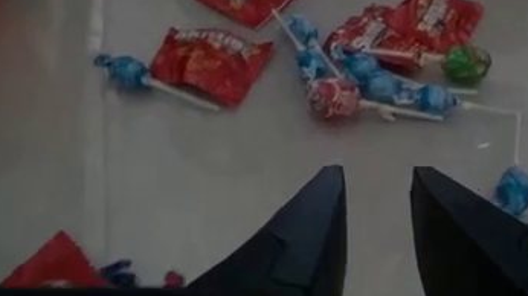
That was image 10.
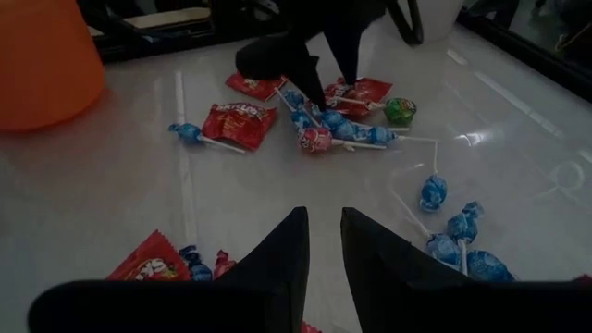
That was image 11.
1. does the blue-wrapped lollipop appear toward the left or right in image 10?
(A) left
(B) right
(A)
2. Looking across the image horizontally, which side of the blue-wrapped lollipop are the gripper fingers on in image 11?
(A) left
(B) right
(A)
